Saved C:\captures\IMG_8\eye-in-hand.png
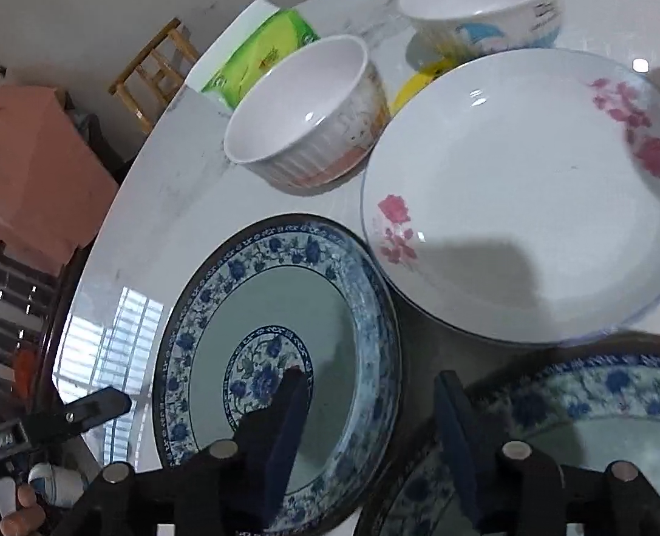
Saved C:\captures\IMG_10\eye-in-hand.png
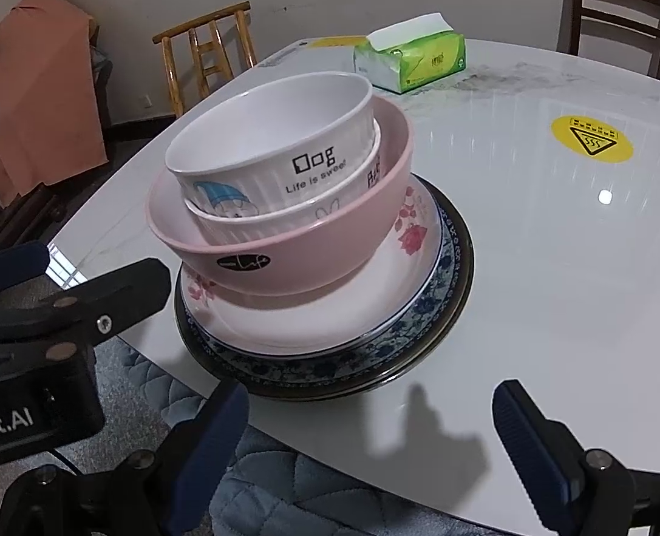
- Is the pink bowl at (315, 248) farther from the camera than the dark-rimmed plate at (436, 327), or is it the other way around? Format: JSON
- {"estimate": "dark-rimmed plate"}
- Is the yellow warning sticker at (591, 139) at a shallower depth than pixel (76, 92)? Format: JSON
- {"estimate": true}
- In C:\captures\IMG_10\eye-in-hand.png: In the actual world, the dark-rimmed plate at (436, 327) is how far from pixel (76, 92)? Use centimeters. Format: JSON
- {"estimate_cm": 222.8}
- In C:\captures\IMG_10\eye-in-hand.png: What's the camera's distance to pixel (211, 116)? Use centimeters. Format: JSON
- {"estimate_cm": 21.4}
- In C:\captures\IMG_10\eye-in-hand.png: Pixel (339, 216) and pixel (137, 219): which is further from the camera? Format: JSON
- {"estimate": "pixel (137, 219)"}
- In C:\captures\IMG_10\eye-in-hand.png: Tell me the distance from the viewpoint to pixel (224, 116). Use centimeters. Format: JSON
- {"estimate_cm": 22.0}
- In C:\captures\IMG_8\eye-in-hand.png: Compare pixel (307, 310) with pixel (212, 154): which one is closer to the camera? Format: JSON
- {"estimate": "pixel (307, 310)"}
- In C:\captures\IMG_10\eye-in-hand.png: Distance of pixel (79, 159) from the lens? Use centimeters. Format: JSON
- {"estimate_cm": 173.8}
